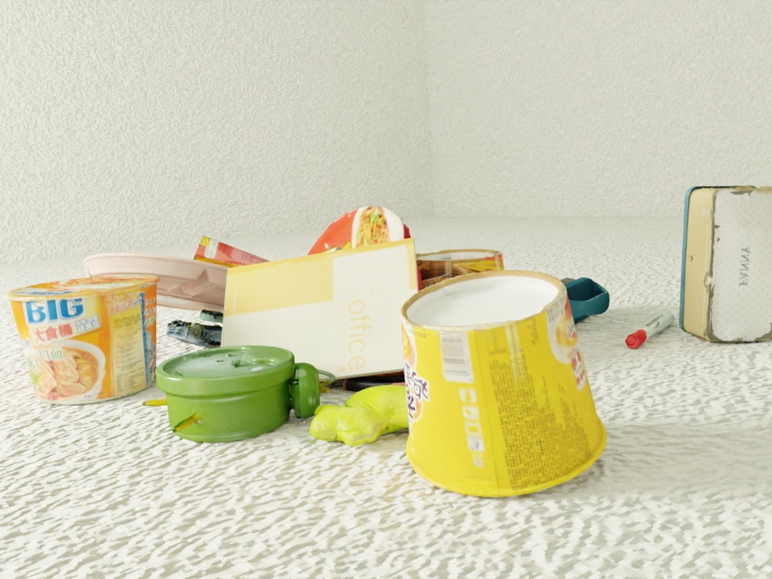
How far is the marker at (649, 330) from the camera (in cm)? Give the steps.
Edges: (626, 345), (673, 316)
True size parallel to the image plane ≈ 6.3 cm
Apparent size = √((673 − 626)² + (345 − 316)²) = 55 px
Focal length ≈ 740 px
Depth = focal length × true size ÷ apparent size = 740 × 6.3 ÷ 55 = 84.8 cm
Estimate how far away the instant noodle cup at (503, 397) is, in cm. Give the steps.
Edges: (503, 270), (503, 496)
True size parallel to the image plane ≈ 15.3 cm
Apparent size = 496 − 270 = 226 px
Depth = focal length × true size ÷ apparent size = 740 × 15.3 ÷ 226 = 50.1 cm
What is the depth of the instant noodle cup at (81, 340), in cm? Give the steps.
Edges: (11, 311), (156, 311)
True size parallel to the image plane ≈ 15.0 cm
Apparent size = 156 − 11 = 145 px
Depth = focal length × true size ÷ apparent size = 740 × 15.0 ÷ 145 = 76.6 cm
